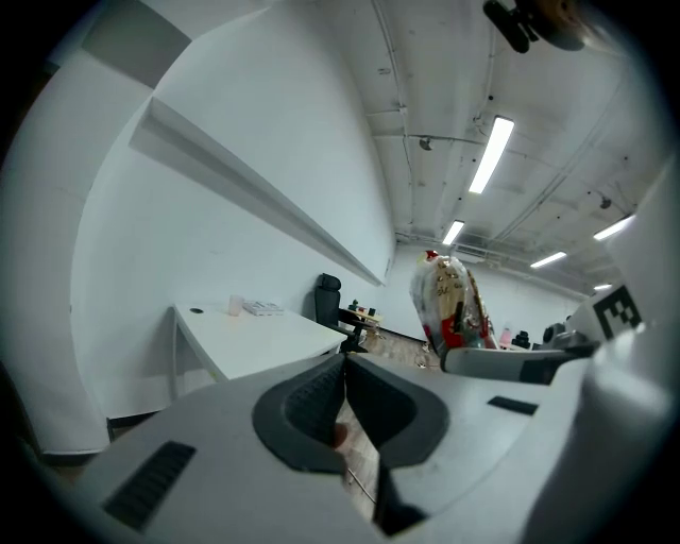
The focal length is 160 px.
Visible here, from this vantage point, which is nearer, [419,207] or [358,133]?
[358,133]

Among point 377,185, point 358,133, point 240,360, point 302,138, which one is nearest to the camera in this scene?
point 240,360

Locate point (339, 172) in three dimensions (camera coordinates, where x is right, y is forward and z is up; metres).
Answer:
(-0.020, 1.318, 0.910)

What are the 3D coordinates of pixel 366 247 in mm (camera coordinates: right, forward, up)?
(371, 2405, 390)

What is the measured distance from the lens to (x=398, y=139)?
1756 mm

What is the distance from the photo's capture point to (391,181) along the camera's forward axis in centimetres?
265.4

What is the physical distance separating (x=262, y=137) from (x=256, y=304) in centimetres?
97.8

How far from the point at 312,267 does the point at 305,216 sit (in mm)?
576

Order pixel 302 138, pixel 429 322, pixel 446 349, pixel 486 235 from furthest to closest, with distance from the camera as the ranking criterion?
pixel 486 235, pixel 302 138, pixel 429 322, pixel 446 349

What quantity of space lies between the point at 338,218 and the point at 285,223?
553 millimetres

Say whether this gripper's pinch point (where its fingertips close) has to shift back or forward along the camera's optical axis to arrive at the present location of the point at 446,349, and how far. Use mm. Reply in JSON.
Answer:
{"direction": "forward", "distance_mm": 19}

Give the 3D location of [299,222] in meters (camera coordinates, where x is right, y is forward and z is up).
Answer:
(-0.350, 1.263, 0.412)

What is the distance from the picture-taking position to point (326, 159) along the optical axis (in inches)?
44.05

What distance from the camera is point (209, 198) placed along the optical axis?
0.626 metres

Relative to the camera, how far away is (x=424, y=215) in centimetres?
356.8

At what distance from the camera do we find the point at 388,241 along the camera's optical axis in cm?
385.7

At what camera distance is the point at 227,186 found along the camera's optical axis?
692 millimetres

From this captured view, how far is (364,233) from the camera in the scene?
2.223 meters

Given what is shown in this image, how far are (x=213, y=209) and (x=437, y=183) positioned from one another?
10.942 ft

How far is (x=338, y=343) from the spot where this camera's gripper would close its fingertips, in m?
0.877

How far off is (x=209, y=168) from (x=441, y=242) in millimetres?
5100

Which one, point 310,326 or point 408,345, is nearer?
point 310,326

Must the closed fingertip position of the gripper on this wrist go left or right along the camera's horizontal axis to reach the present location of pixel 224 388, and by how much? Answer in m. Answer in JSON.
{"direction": "left", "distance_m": 0.061}

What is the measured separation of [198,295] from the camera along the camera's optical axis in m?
0.671

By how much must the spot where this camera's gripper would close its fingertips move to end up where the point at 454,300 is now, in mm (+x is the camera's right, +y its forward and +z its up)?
(98, 22, 27)

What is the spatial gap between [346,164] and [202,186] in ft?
4.156
